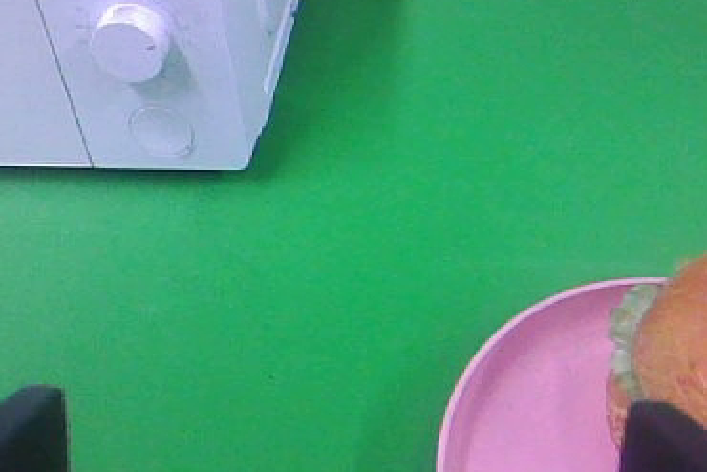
From the camera's view, to reach the pink plate at (528,457), which way must the round flush button at (163,130) travel horizontally?
Right.
Straight-line from the fingertips, is the round white dial at (128,44) at most 70 cm away?
Yes.
vertically in the picture, does the round flush button at (163,130) go down or up to reach the round white dial at (128,44)?
Up.
Would the fingertips overshoot the round flush button at (163,130) if the gripper advanced 54 cm?
Yes.
